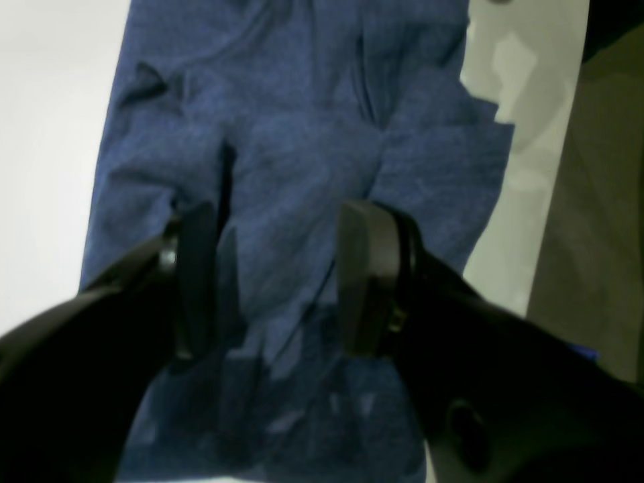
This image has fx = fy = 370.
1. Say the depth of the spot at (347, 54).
The spot at (347, 54) sits about 177 millimetres away.
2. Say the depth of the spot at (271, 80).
The spot at (271, 80) sits about 173 millimetres away.
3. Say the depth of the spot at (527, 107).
The spot at (527, 107) sits about 218 millimetres away.
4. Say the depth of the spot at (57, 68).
The spot at (57, 68) sits about 180 millimetres away.
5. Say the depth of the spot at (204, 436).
The spot at (204, 436) sits about 156 millimetres away.
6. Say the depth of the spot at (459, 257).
The spot at (459, 257) sits about 177 millimetres away.
